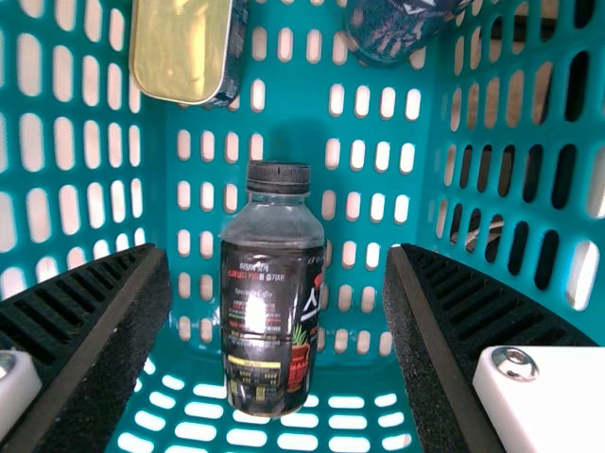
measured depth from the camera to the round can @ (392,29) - 17.5 centimeters.
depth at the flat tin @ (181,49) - 21.0 centimeters.
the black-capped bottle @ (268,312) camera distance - 21.7 centimeters.
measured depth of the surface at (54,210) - 18.2 centimeters.
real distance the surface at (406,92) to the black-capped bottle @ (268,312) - 17.6 centimeters.
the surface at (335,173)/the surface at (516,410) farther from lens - The surface at (335,173).
